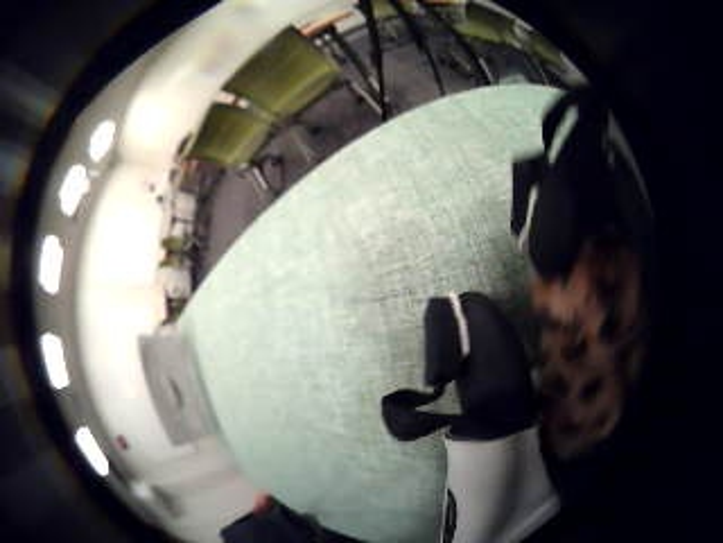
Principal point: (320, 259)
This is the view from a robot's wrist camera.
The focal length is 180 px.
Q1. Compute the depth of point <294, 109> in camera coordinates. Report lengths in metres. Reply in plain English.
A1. The distance from the camera to point <294, 109> is 0.710 m.

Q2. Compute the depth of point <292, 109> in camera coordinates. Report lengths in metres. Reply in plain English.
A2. The distance from the camera to point <292, 109> is 0.705 m.

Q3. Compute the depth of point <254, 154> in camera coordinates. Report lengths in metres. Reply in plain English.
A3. The distance from the camera to point <254, 154> is 0.950 m.

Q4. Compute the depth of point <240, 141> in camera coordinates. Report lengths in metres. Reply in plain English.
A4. The distance from the camera to point <240, 141> is 0.829 m.

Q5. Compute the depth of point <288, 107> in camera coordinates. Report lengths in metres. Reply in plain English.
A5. The distance from the camera to point <288, 107> is 0.687 m.

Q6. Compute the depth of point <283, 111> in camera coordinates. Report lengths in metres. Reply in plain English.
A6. The distance from the camera to point <283, 111> is 0.704 m.

